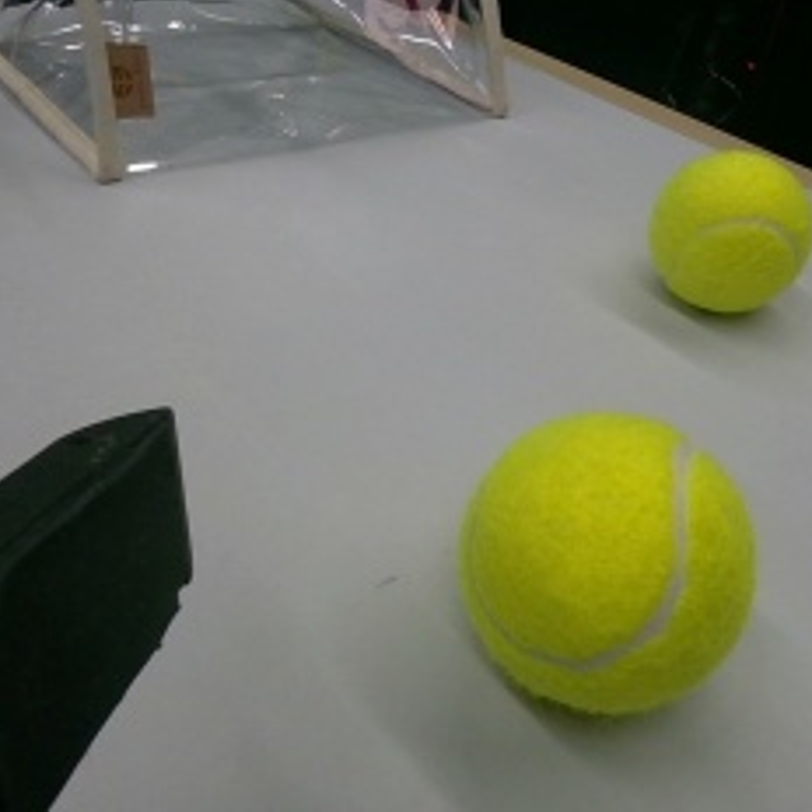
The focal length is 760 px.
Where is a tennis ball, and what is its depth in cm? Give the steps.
Location: (607, 540)
Opposite edges: (607, 414), (607, 712)
Size in pixels = 712 - 414 = 298 px
Physical size ≈ 6.1 cm
Distance = focal length · physical size / size in pixels = 760 · 6.1 / 298 = 15.6 cm
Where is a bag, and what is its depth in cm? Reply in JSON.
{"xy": [173, 68], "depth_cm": 46.9}
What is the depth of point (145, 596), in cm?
7.9
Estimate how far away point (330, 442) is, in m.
0.237
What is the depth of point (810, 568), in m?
0.225
